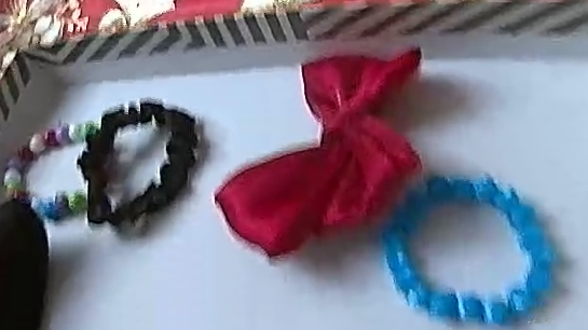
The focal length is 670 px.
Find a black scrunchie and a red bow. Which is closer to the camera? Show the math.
Black scrunchie: pixel (183, 134), depth ≈ 30.5 cm
Red bow: pixel (291, 197), depth ≈ 25.0 cm
Depths: 25.0 < 30.5
Answer: red bow
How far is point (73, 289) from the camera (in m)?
0.285
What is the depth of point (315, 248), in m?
0.261
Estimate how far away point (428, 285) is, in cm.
23.9
